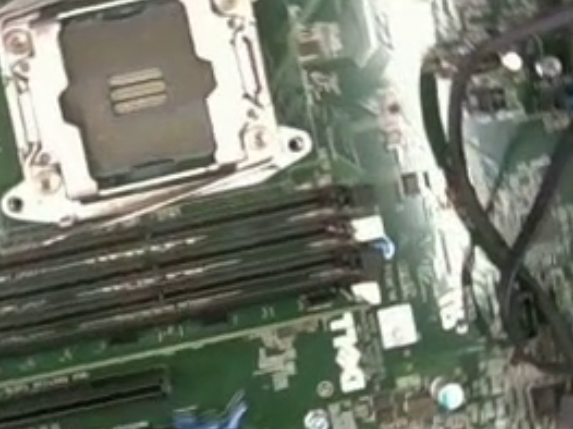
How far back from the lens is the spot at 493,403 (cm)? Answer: Around 30.8 cm
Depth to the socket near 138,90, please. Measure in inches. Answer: Around 10.8 in
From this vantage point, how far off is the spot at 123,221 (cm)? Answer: Around 27.8 cm
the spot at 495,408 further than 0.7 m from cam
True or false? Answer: False
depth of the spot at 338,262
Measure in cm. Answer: Around 28.9 cm
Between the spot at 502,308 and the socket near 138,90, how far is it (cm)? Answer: Around 13.7 cm
